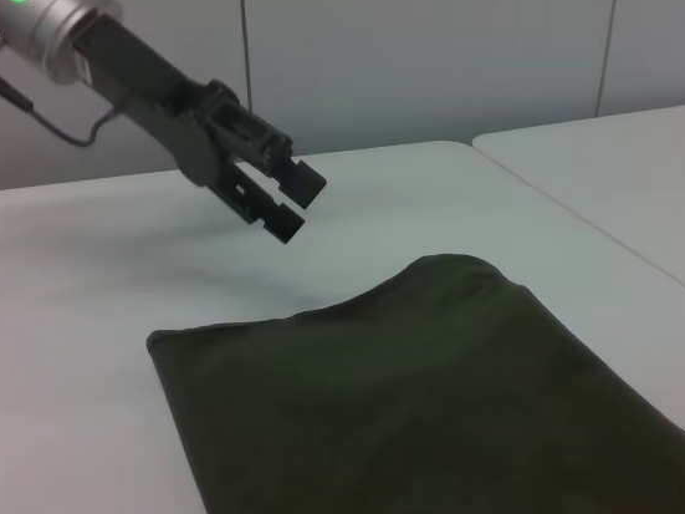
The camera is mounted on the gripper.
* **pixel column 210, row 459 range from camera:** 369 millimetres
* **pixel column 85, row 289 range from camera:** 524 millimetres
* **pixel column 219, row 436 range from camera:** 384 millimetres
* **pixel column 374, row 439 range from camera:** 376 millimetres
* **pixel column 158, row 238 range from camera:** 592 millimetres
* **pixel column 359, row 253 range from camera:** 566 millimetres
